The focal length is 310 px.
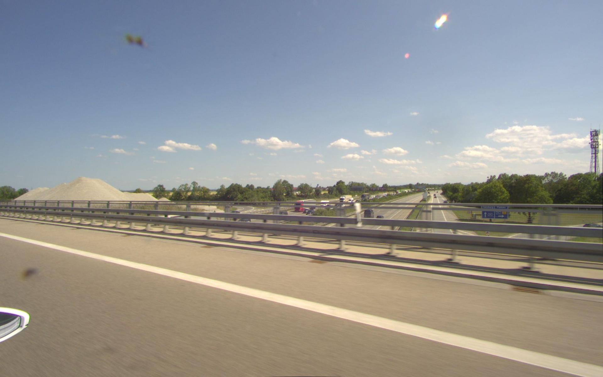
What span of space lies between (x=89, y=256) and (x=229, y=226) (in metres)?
3.78

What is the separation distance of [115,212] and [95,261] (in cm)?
1116

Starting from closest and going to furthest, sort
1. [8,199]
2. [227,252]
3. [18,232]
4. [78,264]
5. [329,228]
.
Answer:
[78,264], [227,252], [329,228], [18,232], [8,199]

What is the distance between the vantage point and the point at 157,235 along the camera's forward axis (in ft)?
38.0

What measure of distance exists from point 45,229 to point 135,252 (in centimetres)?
990

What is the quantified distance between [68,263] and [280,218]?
17.0ft

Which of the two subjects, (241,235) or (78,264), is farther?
(241,235)

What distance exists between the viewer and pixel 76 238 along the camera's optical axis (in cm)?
1133

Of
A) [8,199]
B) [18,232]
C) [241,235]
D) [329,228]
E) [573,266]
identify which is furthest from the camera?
[8,199]

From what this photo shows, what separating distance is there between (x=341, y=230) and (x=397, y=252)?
1451 mm

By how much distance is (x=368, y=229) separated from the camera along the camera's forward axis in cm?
866

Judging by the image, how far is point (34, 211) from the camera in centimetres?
2079

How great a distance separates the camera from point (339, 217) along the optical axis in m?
8.06

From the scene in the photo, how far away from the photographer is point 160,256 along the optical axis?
7.83 m

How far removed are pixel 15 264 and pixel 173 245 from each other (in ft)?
12.0

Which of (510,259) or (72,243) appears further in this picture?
(72,243)

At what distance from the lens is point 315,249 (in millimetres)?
8153

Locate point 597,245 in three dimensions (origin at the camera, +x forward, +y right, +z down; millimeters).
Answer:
(6115, 5860, 970)

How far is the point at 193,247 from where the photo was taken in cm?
923

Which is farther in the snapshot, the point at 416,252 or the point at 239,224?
the point at 239,224

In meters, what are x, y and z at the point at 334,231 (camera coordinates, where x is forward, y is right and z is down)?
(7.82, 0.82, 0.91)

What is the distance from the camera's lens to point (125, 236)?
471 inches

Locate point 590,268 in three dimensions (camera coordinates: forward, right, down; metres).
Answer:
(5.83, 5.46, 1.35)
